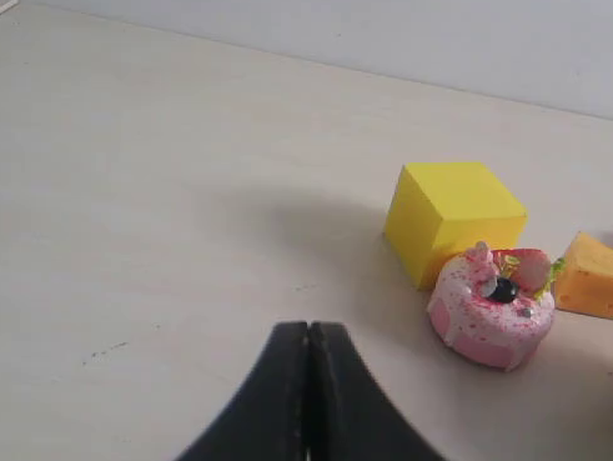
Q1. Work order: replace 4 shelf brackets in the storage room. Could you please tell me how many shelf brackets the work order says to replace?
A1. The work order says to replace 4 shelf brackets.

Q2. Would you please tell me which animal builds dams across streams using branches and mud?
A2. Beavers build dams across streams using branches and mud.

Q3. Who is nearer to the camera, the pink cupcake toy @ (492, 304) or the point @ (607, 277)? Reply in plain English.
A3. Between the pink cupcake toy @ (492, 304) and the point @ (607, 277), the one more in the foreground is the pink cupcake toy.

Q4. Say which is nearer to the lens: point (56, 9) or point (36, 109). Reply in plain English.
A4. Comparing point (56, 9) and point (36, 109), the smaller distance from the camera belongs to point (36, 109).

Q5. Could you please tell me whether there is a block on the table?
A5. Yes, there is a block on the table.

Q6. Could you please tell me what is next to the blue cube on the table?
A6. The cube is actually yellow; a pink cake-like item is beside it.

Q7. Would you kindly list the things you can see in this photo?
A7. I can see a yellow block, a round pink cake-like item with decorations on top, part of an orange block, a pale tabletop and a dark gripper at the bottom edge.

